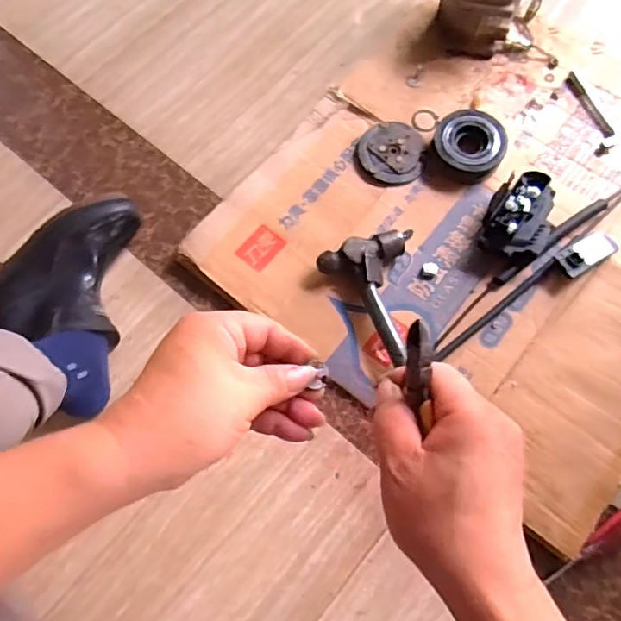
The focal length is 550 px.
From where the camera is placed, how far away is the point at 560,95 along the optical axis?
0.860 meters

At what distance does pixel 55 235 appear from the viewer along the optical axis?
0.723 metres

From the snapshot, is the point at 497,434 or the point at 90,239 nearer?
the point at 497,434

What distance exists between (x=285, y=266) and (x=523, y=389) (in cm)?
35.2

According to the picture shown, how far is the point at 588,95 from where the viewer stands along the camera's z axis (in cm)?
85.5

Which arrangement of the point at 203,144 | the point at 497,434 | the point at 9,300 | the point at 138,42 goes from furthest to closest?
the point at 138,42, the point at 203,144, the point at 9,300, the point at 497,434

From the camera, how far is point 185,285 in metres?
0.784

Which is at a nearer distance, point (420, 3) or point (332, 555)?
point (332, 555)

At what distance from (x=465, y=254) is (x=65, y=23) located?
2.732ft

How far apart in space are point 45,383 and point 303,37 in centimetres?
73.8

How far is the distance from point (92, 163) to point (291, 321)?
0.427 meters

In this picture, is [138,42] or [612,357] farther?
[138,42]

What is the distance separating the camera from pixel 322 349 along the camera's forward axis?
2.350 ft

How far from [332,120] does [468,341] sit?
1.295ft

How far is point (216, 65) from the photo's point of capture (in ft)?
3.065

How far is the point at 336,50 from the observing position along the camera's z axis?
93.5 centimetres

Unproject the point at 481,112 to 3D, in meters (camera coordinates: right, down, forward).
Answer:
(0.265, -0.306, 0.847)

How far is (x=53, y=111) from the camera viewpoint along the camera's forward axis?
0.910 metres

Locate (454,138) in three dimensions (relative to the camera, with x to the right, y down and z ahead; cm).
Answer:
(21.1, -25.3, 80.6)

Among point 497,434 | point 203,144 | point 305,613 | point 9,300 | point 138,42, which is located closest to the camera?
point 497,434

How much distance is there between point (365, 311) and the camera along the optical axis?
2.384 ft

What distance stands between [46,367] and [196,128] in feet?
1.624

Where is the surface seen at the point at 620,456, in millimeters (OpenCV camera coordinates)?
(366, 172, 647)
